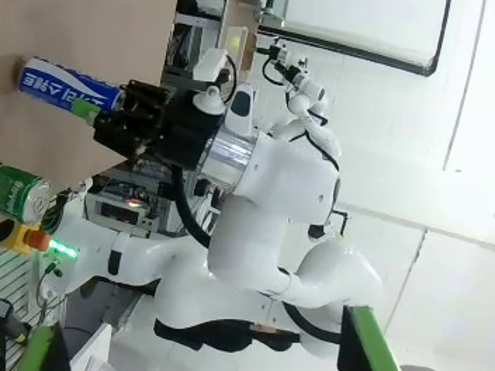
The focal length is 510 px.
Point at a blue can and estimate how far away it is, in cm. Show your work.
Pixel: (63, 87)
Edge pixels: (62, 107), (75, 70)
Size in the image = √((75 − 62)² + (107 − 70)²) = 39 px
True size ≈ 5.1 cm
Distance = focal length × true size / size in the image = 510 × 5.1 / 39 = 66.7 cm
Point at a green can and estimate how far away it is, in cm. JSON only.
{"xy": [0, 189], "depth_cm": 49.7}
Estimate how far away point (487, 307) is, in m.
4.31
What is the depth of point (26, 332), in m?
1.11
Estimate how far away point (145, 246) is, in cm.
113.5
